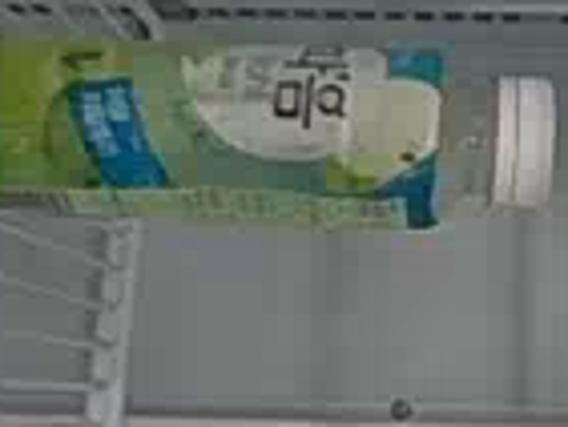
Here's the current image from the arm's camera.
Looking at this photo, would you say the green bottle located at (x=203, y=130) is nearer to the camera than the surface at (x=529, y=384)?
Yep.
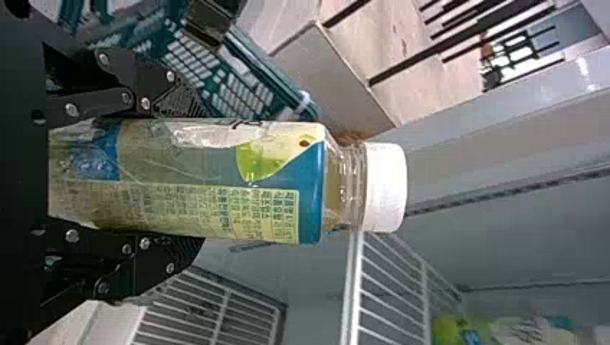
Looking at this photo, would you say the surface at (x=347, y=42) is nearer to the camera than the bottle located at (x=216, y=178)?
Nope.
